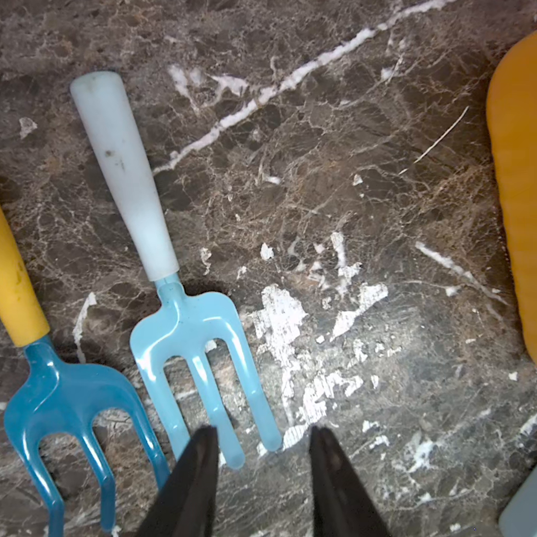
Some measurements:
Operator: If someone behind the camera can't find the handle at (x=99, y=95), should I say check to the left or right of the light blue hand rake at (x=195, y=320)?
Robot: Left
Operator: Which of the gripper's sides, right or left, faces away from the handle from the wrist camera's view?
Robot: Right
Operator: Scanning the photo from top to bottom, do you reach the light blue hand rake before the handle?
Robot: No
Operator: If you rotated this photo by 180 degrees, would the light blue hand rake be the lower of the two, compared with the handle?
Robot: No
